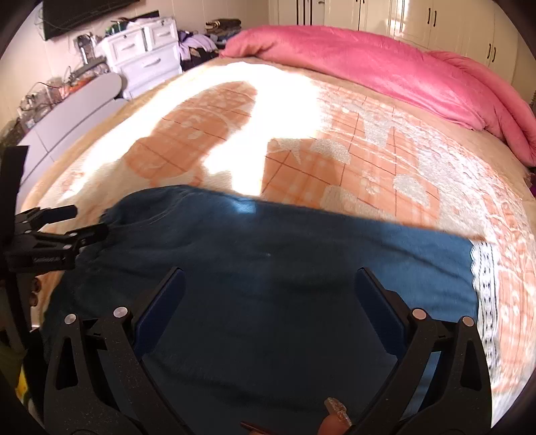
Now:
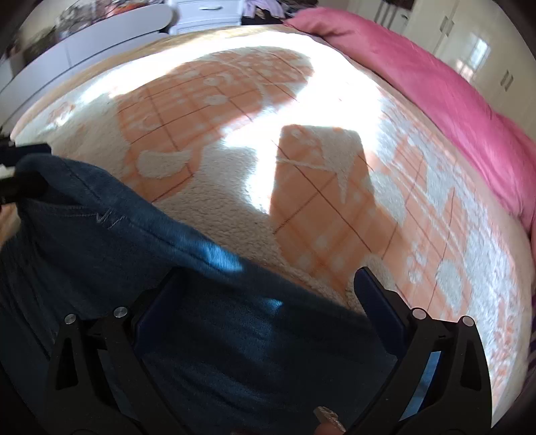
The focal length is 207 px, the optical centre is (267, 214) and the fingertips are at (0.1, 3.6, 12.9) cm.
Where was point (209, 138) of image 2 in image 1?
[203, 158]
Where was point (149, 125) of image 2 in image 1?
[158, 164]
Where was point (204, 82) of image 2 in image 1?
[182, 126]
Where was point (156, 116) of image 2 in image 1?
[160, 157]
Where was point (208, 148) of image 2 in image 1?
[205, 164]
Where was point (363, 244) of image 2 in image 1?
[322, 181]
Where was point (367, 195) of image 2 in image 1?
[316, 155]
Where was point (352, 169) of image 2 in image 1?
[300, 143]
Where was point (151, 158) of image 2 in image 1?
[169, 181]
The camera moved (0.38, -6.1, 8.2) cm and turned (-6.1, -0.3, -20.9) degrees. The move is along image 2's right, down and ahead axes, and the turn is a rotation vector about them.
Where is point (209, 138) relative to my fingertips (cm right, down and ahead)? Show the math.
In image 1: (203, 158)
Lens distortion: small
Corrected for the turn = (203, 158) rotated by (6.1, 0.3, 20.9) degrees = (231, 114)
Shift in y = 114 − 138 = -24 px
Pixels from centre = 114 − 214 = -100 px
Depth = (focal length × move down − pixels from centre × move ahead) ÷ shift = (207 × (-6.1) − (-100) × 8.2) ÷ (-24) = (-1262.7 − (-820)) ÷ (-24) = -442.7 ÷ (-24) = 18.4 cm
Right of the camera ≈ -5.5 cm
Down from the camera ≈ -7.3 cm
From the fingertips = (right, down, depth) − fingertips = (-5.5, -7.3, 18.4) − (0.1, 3.6, 12.9) = (-5.6, -10.9, 5.5) cm
Would the fingertips close on that exact spot? no
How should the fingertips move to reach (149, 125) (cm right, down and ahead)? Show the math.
In image 1: (158, 164)
Lens distortion: too large to triangulate
Depth ≈ 17.3 cm
Right of the camera ≈ -12.2 cm
Down from the camera ≈ -9.1 cm
From the fingertips = (right, down, depth) − fingertips = (-12.2, -9.1, 17.3) − (0.1, 3.6, 12.9) = (-12.3, -12.7, 4.4) cm
Would the fingertips close on that exact spot? no
